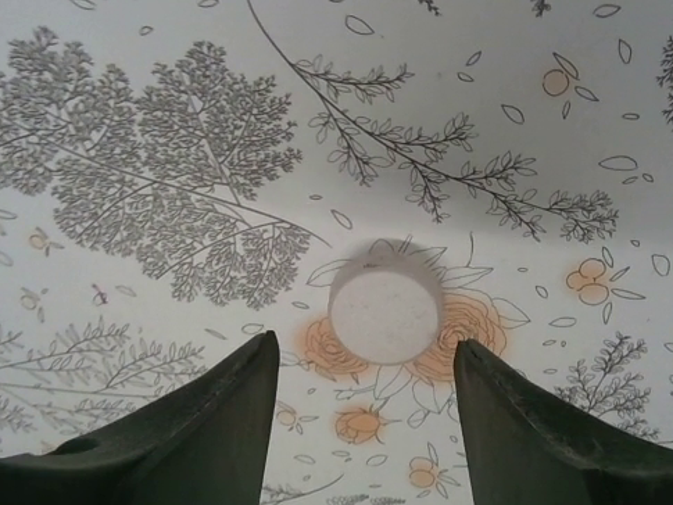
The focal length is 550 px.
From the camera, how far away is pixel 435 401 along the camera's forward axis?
0.685 ft

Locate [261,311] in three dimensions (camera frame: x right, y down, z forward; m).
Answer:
(-0.027, 0.022, 0.204)

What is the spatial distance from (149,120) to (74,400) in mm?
132

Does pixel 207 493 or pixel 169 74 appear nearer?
pixel 207 493

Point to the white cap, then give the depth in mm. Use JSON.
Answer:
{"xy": [383, 311], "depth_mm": 182}

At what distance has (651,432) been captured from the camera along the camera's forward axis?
0.200 meters

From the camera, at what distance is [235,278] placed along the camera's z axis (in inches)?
7.85

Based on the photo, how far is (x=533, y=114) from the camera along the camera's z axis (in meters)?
0.160

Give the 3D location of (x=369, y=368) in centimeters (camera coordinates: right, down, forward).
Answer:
(1.3, 4.4, 20.7)

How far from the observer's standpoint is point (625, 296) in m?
0.179

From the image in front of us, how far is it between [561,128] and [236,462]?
0.129 meters

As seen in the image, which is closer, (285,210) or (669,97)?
(669,97)

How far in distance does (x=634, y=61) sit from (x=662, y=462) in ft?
0.416

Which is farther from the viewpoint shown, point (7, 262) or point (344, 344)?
point (7, 262)

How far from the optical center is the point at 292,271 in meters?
0.194

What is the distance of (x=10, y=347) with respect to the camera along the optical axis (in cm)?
23.0

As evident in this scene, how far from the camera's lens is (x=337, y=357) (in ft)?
0.680

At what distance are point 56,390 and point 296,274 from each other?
12.4 centimetres
